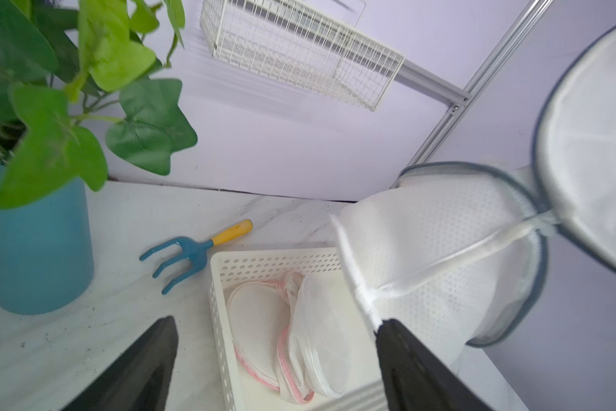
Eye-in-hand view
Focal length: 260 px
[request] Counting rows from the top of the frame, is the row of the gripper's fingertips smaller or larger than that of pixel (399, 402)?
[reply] smaller
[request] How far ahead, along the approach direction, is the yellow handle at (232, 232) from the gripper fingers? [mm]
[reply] approx. 351mm
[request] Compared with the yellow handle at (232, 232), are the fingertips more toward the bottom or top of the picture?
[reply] bottom
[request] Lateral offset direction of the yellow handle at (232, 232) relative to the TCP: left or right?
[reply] left
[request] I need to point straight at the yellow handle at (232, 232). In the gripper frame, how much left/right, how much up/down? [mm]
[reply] left 95mm, then down 214mm
